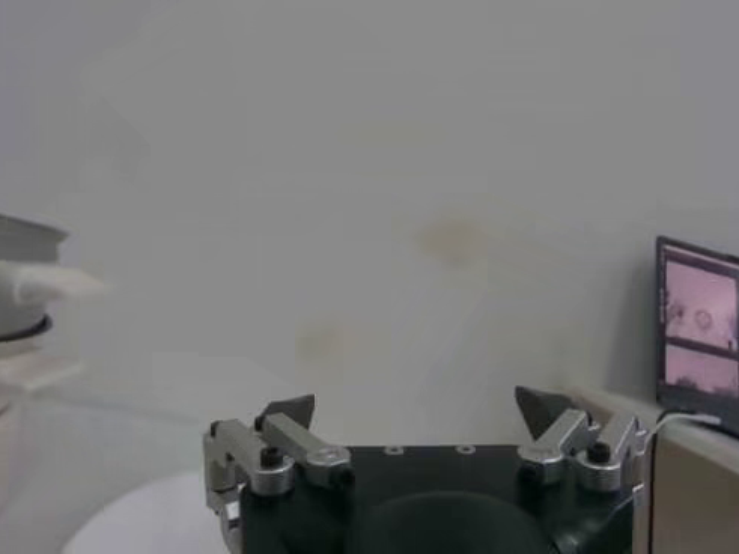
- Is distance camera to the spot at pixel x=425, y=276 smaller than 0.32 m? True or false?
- false
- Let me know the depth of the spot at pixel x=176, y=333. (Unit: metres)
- about 0.665 m
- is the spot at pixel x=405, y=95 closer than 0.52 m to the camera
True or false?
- false
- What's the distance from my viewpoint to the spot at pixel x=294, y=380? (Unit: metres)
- about 0.688 m
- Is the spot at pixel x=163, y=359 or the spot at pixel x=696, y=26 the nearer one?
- the spot at pixel x=163, y=359
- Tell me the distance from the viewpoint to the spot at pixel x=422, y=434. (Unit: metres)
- about 0.718 m
